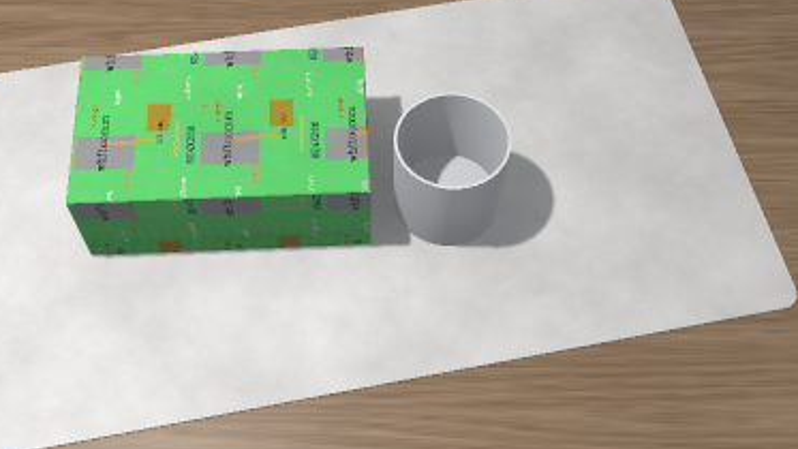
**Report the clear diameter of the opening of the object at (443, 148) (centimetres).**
approx. 6.2 centimetres

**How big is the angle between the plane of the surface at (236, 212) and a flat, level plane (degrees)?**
approx. 90°

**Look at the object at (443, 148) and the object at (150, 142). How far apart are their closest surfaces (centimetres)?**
approx. 1.4 centimetres

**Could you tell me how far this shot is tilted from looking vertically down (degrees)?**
approx. 31°

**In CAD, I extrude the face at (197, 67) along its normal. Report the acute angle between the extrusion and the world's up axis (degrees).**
approx. 0°

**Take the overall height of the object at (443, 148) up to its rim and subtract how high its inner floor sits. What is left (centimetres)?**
approx. 5.7 centimetres

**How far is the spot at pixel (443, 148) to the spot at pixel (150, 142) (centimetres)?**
approx. 17.6 centimetres

